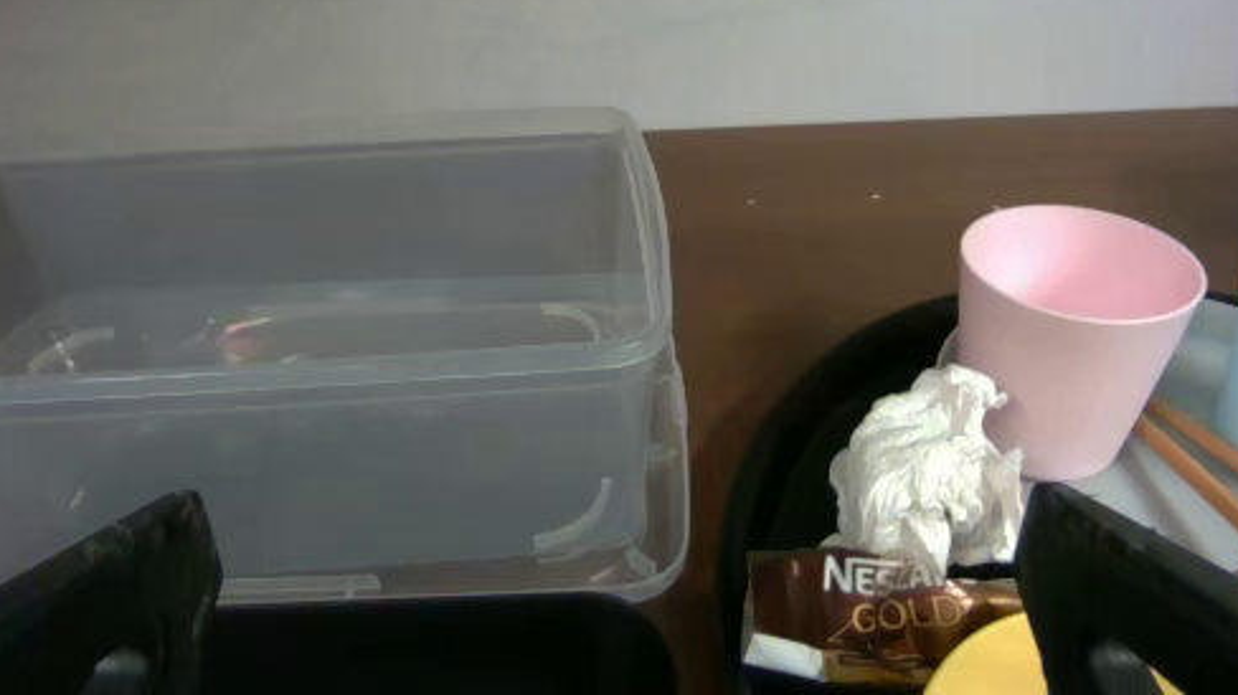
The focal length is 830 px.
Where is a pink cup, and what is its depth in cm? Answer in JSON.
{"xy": [1081, 285], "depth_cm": 32.1}
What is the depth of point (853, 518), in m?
0.275
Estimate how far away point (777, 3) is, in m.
0.587
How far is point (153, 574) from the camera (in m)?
0.083
